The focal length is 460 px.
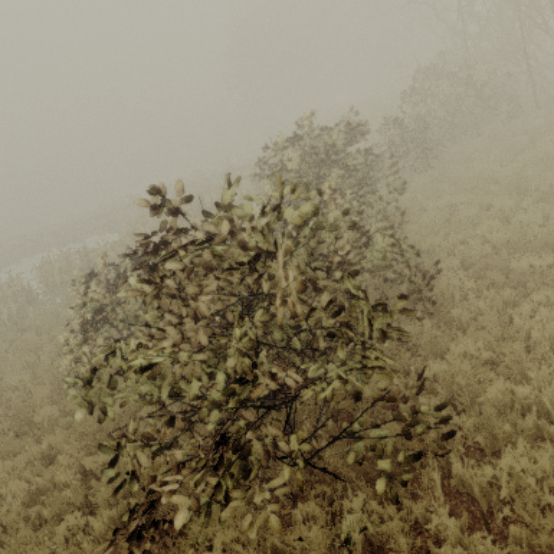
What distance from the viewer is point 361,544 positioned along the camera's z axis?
4753 mm

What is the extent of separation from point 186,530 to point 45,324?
1125 centimetres

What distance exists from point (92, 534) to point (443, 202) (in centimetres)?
1027

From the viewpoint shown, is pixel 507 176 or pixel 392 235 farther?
pixel 507 176

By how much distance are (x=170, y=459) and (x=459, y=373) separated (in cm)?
370

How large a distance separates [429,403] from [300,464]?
2.11 metres

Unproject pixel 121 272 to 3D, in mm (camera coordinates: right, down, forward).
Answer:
(-3256, -112, 9276)

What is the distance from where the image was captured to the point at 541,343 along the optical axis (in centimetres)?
641

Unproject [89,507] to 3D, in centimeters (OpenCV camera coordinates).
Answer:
(-272, 329, 659)

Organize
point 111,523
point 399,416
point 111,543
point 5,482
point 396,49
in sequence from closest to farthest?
1. point 111,543
2. point 399,416
3. point 111,523
4. point 5,482
5. point 396,49

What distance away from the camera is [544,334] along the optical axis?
6.36 metres

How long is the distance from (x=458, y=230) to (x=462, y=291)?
8.61 ft

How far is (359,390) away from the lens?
447 cm

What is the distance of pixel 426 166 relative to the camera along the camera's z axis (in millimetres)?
15356

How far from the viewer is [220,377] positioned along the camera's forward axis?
3.85m

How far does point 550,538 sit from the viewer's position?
3.87 m

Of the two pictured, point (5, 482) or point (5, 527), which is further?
point (5, 482)

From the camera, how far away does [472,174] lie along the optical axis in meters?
13.6

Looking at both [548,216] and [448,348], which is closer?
[448,348]

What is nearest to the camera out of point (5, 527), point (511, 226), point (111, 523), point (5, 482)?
point (111, 523)

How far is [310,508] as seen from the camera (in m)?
5.01
